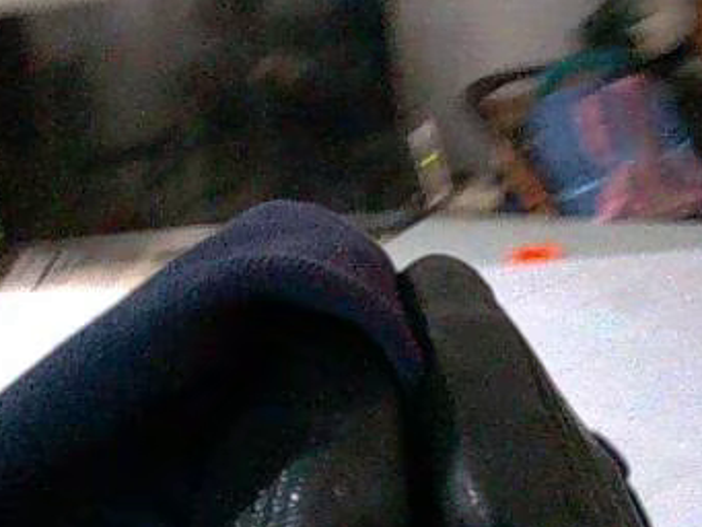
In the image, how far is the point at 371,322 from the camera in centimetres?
7.2

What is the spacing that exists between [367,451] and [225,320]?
16mm

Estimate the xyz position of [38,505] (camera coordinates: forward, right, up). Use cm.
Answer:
(7.0, -2.7, -2.1)

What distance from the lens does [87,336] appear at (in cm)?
7.0

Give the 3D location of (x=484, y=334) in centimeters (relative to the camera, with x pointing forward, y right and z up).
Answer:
(7.8, 1.2, -0.7)

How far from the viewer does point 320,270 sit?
7.1 centimetres

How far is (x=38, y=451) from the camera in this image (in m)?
0.069

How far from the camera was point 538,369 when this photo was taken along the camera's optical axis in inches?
2.94

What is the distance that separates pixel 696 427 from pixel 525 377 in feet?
1.223

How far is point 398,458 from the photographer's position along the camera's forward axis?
0.066 meters

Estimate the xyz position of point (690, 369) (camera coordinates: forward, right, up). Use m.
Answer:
(0.461, 0.183, -0.057)

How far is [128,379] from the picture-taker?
6.9 cm

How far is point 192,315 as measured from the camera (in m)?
0.069

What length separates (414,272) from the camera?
95 mm

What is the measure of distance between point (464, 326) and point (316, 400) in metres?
0.018
